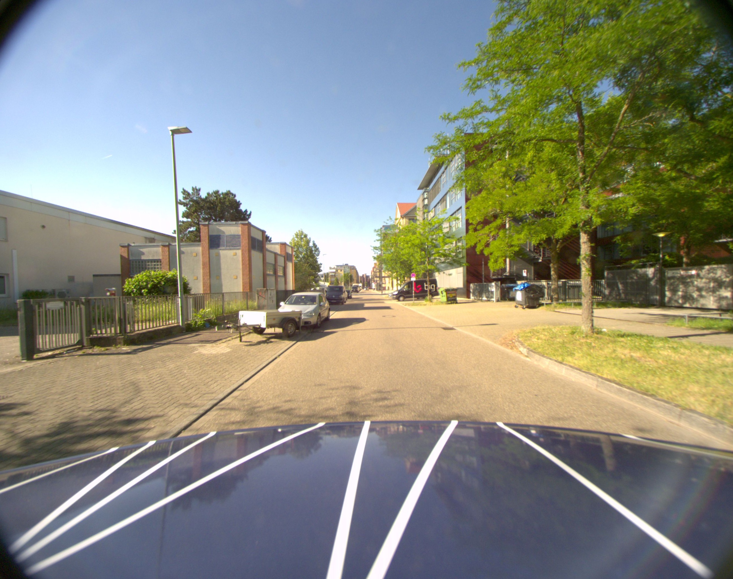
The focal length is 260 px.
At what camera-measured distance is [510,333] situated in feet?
29.3

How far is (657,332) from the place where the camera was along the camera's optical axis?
26.9 ft

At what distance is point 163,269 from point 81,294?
33.2 ft

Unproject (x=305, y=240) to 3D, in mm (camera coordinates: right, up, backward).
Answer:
(-12645, 10467, -52067)

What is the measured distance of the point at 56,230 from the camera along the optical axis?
19.4 meters

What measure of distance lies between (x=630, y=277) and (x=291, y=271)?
27.4m

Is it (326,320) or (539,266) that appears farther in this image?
(539,266)

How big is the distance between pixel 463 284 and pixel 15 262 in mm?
35416

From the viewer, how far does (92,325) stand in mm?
6936

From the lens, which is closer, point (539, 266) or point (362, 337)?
point (362, 337)

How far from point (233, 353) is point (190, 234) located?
30492 millimetres

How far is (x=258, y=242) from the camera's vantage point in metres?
20.0

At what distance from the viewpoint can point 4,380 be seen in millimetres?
4756

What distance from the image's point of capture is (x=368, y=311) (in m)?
18.0

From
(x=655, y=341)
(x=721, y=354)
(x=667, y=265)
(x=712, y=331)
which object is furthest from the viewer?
(x=667, y=265)

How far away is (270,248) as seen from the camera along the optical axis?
26.0m

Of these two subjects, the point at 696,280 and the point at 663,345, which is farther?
the point at 696,280

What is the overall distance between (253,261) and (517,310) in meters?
17.9

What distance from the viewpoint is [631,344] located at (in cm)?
623

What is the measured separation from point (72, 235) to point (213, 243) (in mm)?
13083

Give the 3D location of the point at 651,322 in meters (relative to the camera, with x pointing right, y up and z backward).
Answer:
(10.97, -1.16, -9.95)

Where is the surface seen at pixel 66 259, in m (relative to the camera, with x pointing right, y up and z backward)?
(-23.37, 2.55, -19.92)

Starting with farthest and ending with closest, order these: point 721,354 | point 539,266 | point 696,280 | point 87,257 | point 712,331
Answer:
point 539,266, point 87,257, point 696,280, point 712,331, point 721,354
